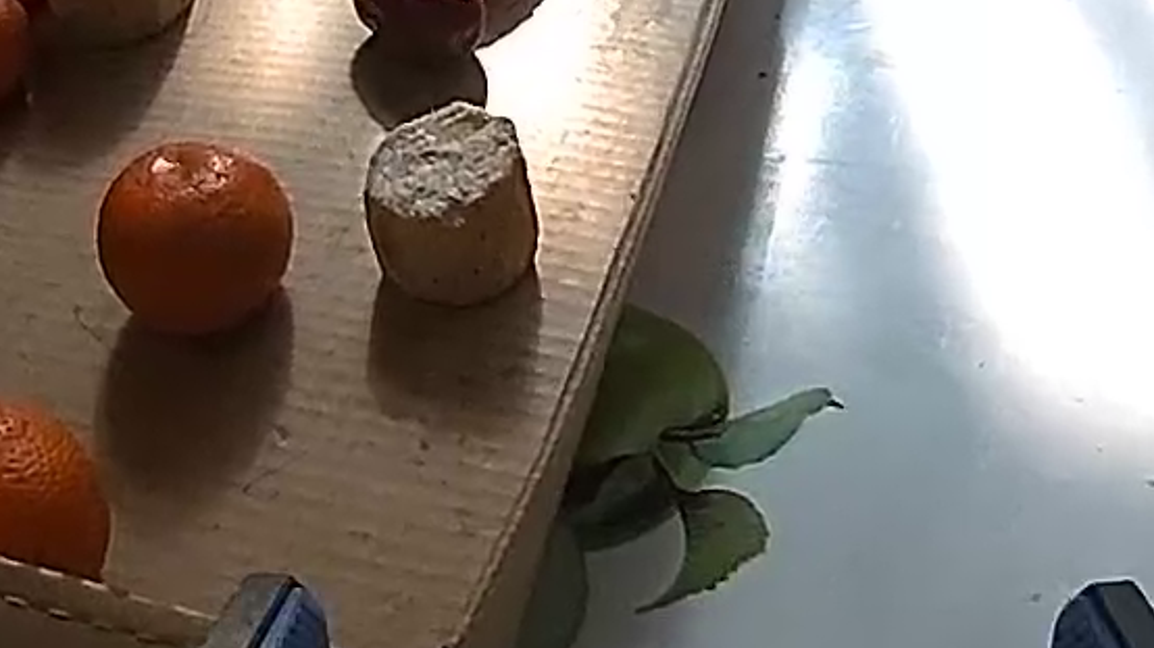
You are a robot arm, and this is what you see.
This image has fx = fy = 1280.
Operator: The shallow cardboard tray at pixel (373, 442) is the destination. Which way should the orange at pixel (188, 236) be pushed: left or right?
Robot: right
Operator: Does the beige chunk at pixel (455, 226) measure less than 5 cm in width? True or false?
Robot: true
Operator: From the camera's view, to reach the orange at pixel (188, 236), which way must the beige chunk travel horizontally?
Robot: left
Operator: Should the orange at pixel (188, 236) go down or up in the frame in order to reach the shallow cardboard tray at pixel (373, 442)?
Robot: down
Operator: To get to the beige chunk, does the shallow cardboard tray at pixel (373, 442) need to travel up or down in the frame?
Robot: up
